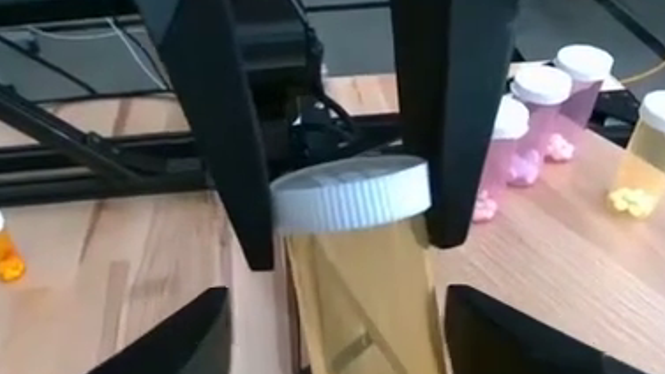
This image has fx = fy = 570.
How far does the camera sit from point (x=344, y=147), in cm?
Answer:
About 54.8 cm
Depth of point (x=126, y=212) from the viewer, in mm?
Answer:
About 512 mm
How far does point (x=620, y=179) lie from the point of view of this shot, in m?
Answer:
About 0.300 m
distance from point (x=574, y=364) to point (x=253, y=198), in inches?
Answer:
About 2.4 in
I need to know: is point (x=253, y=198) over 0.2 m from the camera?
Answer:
No
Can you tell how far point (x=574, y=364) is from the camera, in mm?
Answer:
About 73 mm
